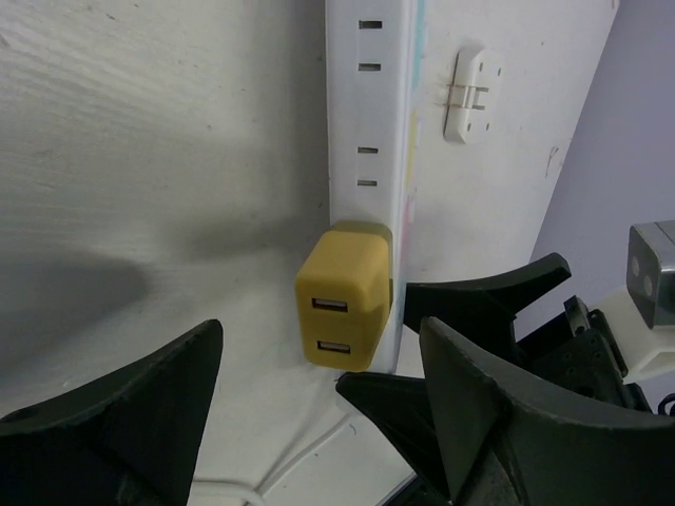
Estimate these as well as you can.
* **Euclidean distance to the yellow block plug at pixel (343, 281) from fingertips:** 0.02 m
